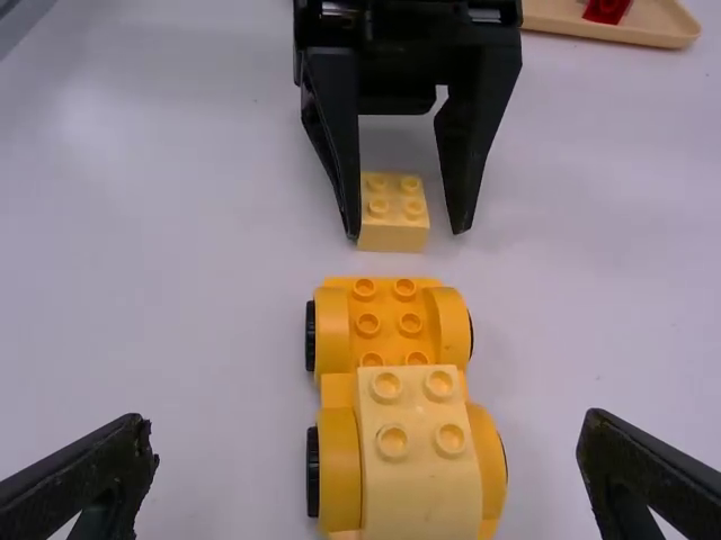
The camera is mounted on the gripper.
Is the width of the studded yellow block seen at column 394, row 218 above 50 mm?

nope

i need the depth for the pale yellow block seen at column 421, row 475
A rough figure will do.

I'd estimate 120 mm.

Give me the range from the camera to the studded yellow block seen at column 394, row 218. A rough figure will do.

The studded yellow block seen at column 394, row 218 sits about 204 mm away.

